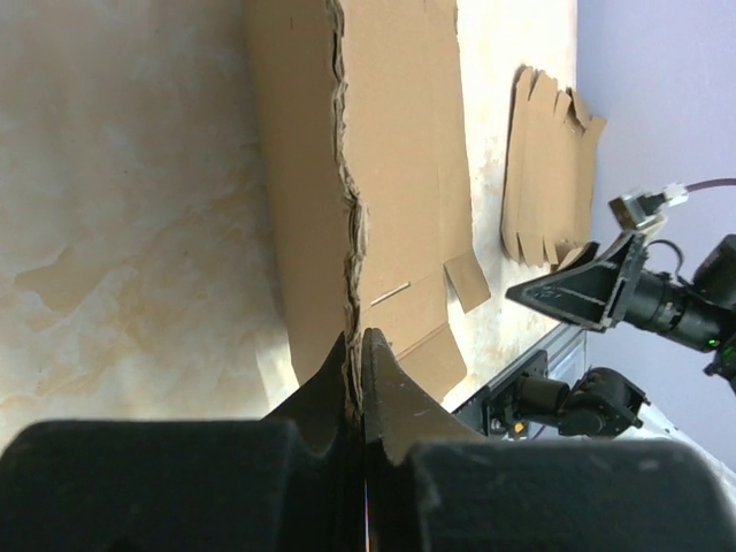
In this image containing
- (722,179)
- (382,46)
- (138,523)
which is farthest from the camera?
(722,179)

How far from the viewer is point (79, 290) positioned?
0.25 metres

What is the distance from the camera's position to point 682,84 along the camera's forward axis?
75.4cm

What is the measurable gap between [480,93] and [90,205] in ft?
1.44

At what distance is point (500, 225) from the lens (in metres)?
0.62

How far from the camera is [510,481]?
0.104ft

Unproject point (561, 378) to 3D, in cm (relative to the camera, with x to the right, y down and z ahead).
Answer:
(32.9, 17.5, 84.3)

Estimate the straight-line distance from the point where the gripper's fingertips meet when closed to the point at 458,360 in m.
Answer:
0.42

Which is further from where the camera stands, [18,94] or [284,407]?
[18,94]

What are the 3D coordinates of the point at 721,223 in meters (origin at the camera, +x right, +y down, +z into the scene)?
(0.545, -0.081, 0.764)

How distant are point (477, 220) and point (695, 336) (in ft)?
0.82

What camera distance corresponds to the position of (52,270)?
0.795 ft

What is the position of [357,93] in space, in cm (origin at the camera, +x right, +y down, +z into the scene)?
(-0.9, -14.3, 38.8)

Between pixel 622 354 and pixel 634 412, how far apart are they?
34.7 cm

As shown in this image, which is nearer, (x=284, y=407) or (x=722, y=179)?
(x=284, y=407)

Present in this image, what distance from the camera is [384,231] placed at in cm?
43.9

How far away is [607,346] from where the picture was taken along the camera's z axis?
0.93 m

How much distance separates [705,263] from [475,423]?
308 mm

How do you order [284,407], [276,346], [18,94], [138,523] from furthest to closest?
[276,346], [18,94], [284,407], [138,523]

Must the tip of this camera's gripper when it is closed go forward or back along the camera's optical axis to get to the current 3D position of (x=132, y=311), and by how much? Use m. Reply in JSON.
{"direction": "forward", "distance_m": 0.126}

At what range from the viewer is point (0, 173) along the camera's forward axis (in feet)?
0.73

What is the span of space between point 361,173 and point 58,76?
0.732ft

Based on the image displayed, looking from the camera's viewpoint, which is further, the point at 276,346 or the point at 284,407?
the point at 276,346

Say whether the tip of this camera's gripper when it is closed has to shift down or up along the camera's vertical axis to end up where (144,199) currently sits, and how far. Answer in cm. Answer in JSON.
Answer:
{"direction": "up", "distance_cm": 6.2}

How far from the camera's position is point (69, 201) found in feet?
0.80

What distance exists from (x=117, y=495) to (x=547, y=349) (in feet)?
2.72

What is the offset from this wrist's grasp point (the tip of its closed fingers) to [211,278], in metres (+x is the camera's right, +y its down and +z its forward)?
(-0.097, -0.018, 0.163)
